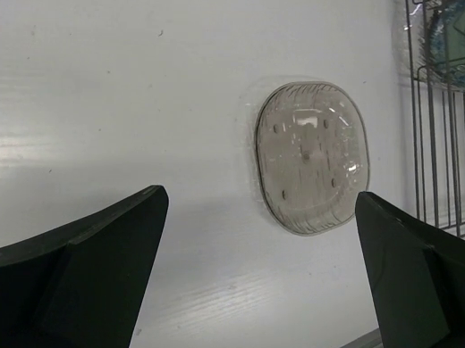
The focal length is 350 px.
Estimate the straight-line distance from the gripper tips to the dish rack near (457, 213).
45 centimeters
